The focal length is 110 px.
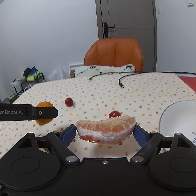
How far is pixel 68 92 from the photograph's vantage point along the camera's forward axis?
39.5 cm

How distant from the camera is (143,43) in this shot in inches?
57.27

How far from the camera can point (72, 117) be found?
27.3cm

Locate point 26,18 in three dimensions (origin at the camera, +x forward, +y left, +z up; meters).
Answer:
(1.264, 1.244, 1.345)

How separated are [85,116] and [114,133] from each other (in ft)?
0.536

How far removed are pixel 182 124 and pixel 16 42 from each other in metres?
2.373

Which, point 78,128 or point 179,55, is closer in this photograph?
point 78,128

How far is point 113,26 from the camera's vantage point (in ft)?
4.484

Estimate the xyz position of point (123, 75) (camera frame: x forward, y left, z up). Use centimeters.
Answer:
(48.1, -11.1, 10.0)

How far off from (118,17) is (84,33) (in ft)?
1.807

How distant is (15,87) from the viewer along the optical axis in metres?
1.722

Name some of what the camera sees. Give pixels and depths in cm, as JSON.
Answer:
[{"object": "bowl", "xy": [177, 114], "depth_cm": 19.2}, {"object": "pomelo wedge", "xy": [106, 129], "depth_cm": 11.5}]

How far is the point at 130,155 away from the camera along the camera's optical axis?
6.44 inches

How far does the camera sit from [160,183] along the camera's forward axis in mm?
33

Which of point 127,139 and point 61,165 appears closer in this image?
point 61,165

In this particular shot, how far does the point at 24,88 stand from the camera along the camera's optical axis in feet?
5.992

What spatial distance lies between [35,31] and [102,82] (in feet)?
5.803

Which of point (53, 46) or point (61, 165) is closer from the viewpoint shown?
point (61, 165)
